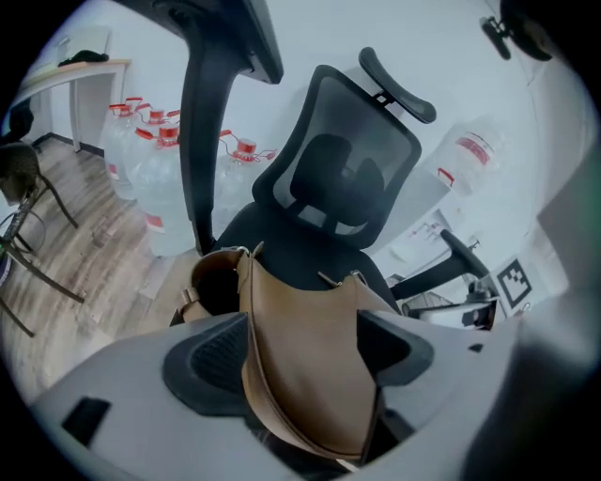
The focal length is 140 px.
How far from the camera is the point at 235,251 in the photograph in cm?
18.7

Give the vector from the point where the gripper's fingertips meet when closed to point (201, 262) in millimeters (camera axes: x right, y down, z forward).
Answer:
(-132, -26, 41)

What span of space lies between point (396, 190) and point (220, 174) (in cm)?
63.1

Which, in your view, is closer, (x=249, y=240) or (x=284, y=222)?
(x=249, y=240)

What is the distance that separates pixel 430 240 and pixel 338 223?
54.8 centimetres

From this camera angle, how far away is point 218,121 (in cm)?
10.2

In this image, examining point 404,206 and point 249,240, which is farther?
point 404,206

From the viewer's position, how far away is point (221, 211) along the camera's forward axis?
0.429 m

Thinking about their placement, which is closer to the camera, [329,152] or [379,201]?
[329,152]

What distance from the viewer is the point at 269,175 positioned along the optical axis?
38.4 centimetres

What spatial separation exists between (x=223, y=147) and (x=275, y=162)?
0.617ft

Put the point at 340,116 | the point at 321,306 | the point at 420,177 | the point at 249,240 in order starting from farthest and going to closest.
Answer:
the point at 420,177, the point at 340,116, the point at 249,240, the point at 321,306

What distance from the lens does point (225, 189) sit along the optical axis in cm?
40.4

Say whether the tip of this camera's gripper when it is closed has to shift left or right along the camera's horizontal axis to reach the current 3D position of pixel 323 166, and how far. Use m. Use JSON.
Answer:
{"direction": "right", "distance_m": 0.056}

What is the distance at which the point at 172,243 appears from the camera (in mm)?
431

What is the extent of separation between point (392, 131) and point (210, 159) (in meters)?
0.627

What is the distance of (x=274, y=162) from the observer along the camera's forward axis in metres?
0.364

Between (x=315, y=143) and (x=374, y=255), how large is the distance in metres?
0.591

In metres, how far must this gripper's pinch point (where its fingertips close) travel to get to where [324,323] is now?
0.086

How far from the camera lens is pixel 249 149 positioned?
396mm

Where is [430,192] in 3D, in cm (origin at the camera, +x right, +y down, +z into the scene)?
(57.5, -21.8, 48.7)

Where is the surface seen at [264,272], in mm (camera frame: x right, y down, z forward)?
(-51, 43, 183)

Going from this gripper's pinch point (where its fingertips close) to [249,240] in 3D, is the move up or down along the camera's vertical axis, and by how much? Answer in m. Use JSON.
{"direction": "up", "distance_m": 0.054}

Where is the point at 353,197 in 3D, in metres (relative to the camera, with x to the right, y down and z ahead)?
(0.175, -0.148, 0.460)

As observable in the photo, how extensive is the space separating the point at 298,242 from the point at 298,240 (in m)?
0.012

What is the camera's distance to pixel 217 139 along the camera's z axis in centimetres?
11.9

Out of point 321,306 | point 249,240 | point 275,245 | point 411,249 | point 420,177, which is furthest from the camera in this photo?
point 411,249
